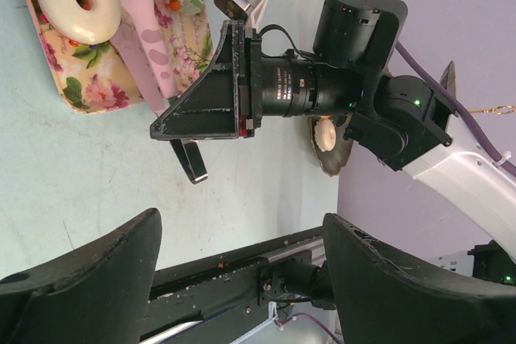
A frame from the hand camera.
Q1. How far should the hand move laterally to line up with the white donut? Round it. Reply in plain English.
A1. Roughly 0.14m to the left for the white donut.

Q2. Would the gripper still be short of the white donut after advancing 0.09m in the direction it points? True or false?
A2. true

